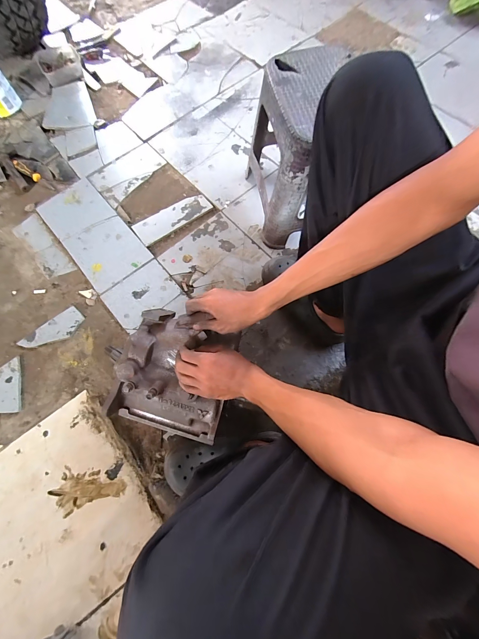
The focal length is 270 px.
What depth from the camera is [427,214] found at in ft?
1.065

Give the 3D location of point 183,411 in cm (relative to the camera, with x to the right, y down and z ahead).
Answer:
(-10.7, 16.8, 48.4)

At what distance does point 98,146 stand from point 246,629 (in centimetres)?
119.2

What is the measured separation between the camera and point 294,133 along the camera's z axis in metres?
0.561

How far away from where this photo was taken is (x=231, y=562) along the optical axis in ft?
0.546

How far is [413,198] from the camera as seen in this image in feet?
1.051

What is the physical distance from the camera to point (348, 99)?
355 mm

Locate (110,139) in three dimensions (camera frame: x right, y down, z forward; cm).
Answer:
(-45.5, -61.8, 91.5)

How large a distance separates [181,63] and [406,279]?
1.233 metres

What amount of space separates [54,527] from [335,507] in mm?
662

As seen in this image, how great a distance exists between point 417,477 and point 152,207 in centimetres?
88.8

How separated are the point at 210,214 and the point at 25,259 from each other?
1.878 ft

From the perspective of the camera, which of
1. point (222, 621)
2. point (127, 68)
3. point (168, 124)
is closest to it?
point (222, 621)

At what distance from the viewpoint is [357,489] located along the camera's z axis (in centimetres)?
22.5

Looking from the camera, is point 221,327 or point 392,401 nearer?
point 392,401

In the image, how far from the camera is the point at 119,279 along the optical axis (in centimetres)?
74.3

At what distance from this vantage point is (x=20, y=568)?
20.41 inches

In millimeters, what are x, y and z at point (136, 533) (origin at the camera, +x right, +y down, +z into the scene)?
(-227, 462, 556)

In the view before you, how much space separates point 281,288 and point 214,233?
472 millimetres

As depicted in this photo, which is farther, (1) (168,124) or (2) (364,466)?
(1) (168,124)

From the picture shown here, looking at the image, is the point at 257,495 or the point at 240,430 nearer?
the point at 257,495

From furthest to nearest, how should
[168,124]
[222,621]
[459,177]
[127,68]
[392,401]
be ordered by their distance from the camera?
[127,68], [168,124], [392,401], [459,177], [222,621]

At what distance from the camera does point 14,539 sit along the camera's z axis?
0.532 meters
